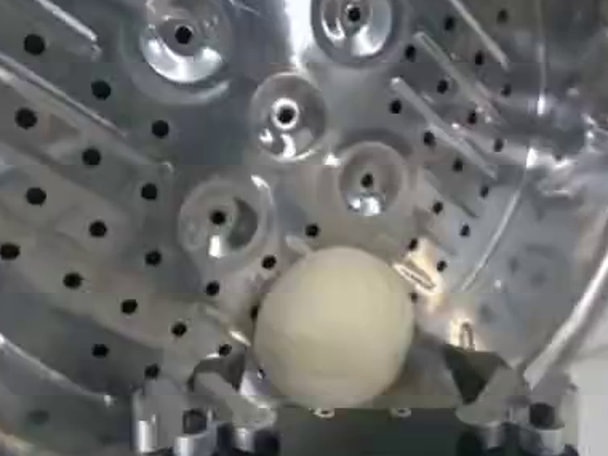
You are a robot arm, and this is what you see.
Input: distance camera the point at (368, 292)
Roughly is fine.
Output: About 222 mm from the camera.
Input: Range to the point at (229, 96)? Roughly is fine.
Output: Roughly 208 mm from the viewpoint.
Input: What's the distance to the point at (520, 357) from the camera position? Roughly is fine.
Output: Somewhere near 231 mm.
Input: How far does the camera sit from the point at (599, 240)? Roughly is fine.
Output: About 226 mm from the camera.
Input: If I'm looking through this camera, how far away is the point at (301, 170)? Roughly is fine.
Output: 229 mm.
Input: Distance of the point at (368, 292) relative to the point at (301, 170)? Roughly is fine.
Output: Just about 60 mm.
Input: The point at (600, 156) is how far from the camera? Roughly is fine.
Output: Roughly 227 mm from the viewpoint.
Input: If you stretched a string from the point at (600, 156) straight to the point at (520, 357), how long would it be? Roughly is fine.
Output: Around 97 mm.
